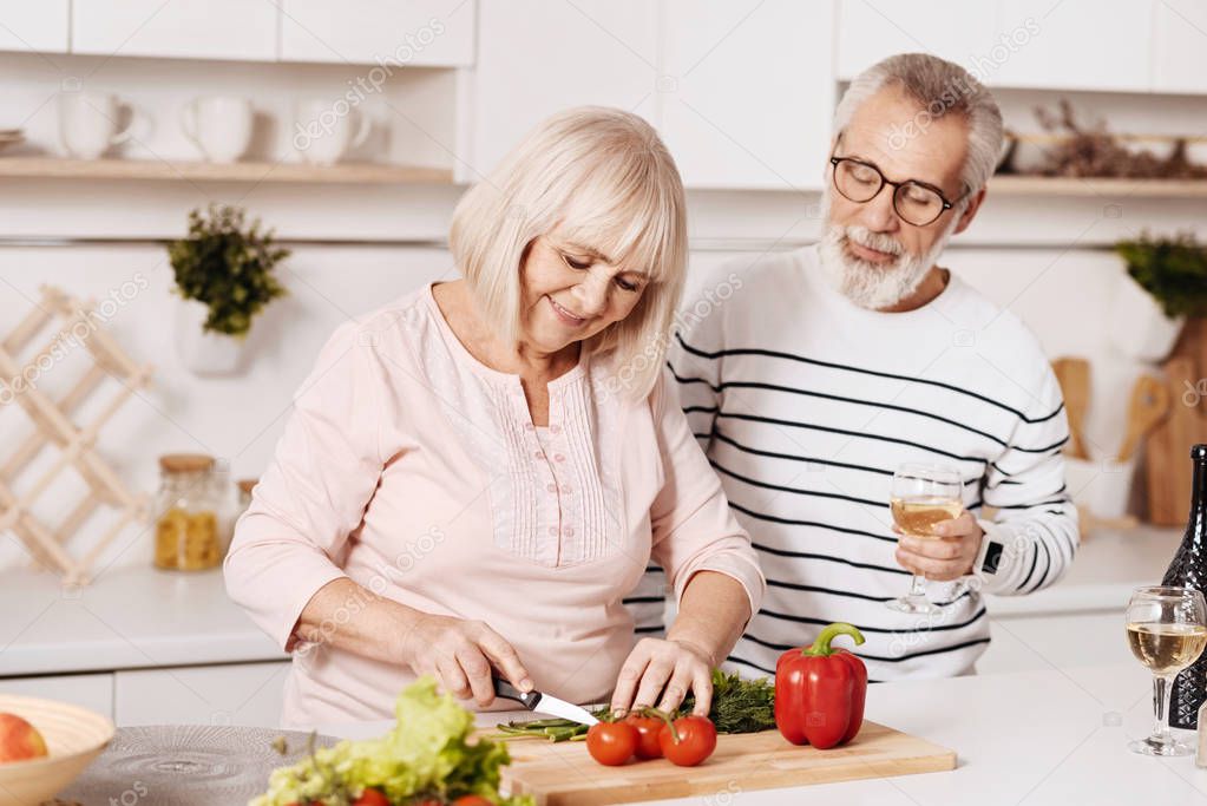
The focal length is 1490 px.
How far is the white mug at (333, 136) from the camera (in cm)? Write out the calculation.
Opposite edges: (295, 133), (370, 133)
Actual size ≈ 12.7 cm
Apparent size = 370 - 295 = 75 px
Depth = focal length · actual size / apparent size = 1490 · 12.7 / 75 = 252.3 cm
